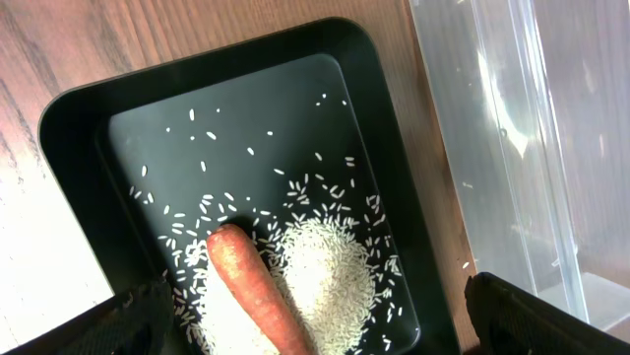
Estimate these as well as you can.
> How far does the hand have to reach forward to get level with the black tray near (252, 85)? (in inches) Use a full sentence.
Only counting the approach direction, the black tray near (252, 85) is forward of the fingertip plane by 5.9 in.
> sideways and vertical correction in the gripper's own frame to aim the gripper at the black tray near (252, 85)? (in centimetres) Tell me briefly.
Move 4.3 cm left and 3.4 cm up.
